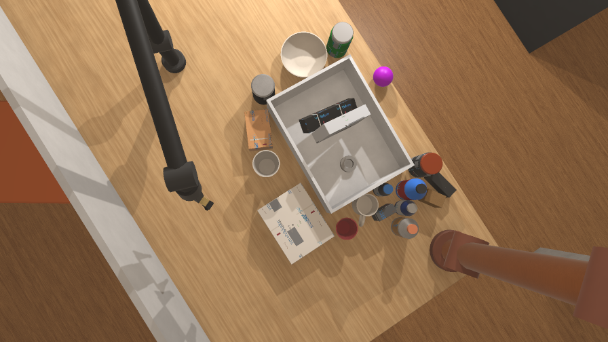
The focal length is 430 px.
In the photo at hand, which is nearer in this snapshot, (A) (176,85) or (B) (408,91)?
(A) (176,85)

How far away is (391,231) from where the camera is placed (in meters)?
1.45

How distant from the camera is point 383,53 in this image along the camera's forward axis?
2471 millimetres

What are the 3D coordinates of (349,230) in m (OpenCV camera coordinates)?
(0.150, 0.195, 1.427)

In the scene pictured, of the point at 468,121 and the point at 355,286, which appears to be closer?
the point at 355,286

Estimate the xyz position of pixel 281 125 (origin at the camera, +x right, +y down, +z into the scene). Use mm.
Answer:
(-69, -140, 1328)

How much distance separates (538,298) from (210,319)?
1929 millimetres

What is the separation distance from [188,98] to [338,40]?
52.6 centimetres

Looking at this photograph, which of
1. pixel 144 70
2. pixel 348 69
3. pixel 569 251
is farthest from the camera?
pixel 569 251

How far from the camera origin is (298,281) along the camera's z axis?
4.642ft

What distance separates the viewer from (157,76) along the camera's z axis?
925 millimetres

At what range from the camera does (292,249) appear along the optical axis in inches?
53.45

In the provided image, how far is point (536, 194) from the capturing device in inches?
97.17

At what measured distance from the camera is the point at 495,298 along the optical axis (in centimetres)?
241.0

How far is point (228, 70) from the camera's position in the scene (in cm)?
145.1

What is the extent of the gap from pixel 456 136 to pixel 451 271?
123.1 centimetres

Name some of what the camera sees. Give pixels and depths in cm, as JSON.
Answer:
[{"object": "bottle", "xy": [411, 189], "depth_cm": 132.3}, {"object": "bowl", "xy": [303, 54], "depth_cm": 146.7}, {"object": "ball", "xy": [383, 76], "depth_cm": 141.6}]

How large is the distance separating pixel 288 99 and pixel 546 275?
92.8cm
